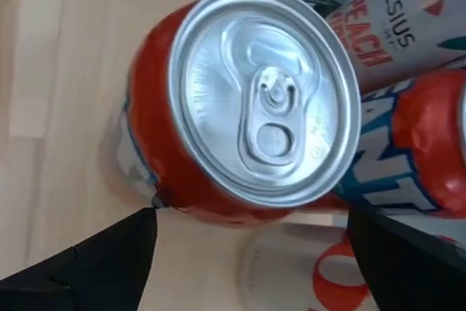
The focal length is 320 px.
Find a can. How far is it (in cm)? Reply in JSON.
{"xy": [446, 161], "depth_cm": 11.4}
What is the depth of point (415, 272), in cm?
7.4
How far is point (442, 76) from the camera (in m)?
0.13
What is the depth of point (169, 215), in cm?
18.6
